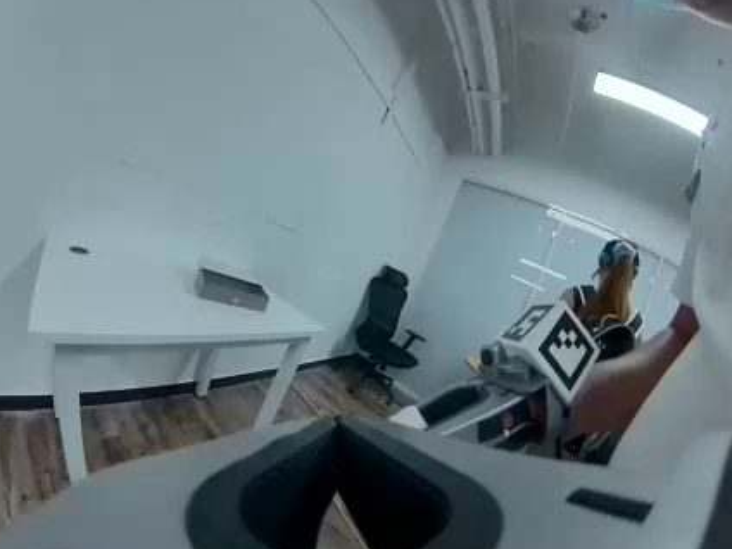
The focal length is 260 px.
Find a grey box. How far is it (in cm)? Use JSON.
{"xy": [214, 285], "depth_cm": 71.9}
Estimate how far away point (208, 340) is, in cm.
54.7
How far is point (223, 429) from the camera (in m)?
1.11
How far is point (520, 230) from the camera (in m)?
2.24
